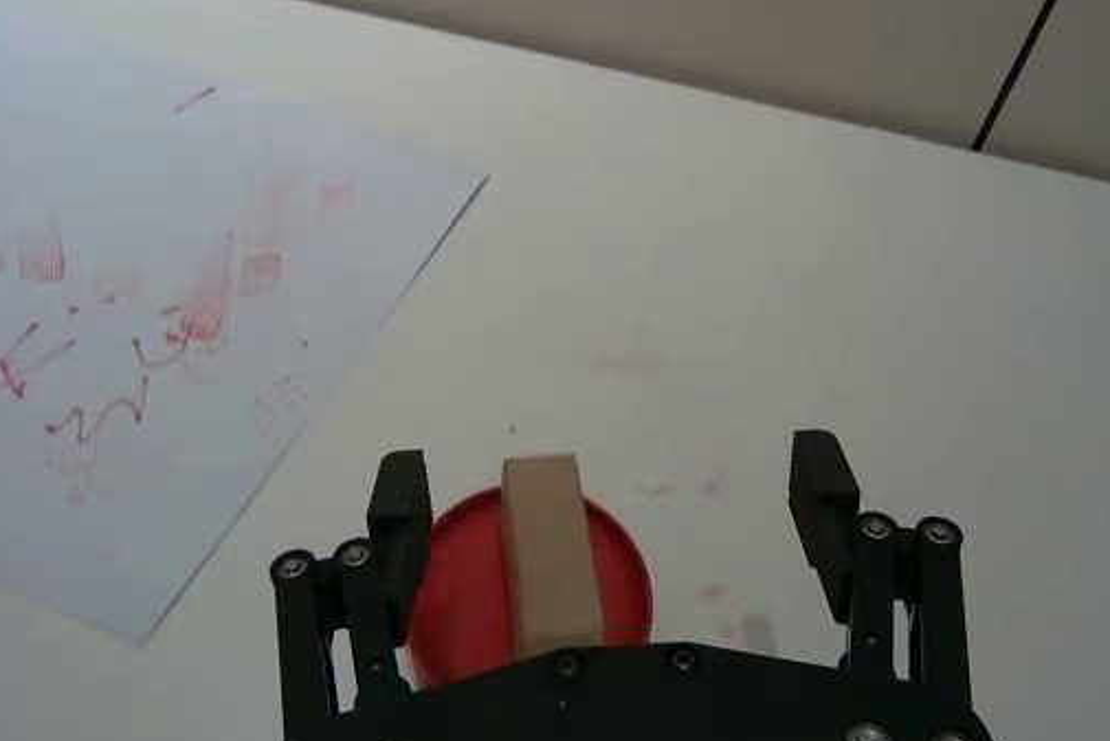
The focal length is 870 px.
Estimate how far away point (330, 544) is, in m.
0.242
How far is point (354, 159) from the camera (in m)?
0.343
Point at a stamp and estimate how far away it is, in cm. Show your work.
Pixel: (548, 546)
Opposite edges: (509, 559), (593, 550)
Apparent size = √((593 - 509)² + (559 - 550)²) = 84 px
Real size ≈ 1.8 cm
Depth = focal length × real size / apparent size = 870 × 1.8 / 84 = 18.6 cm
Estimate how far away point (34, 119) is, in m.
0.339
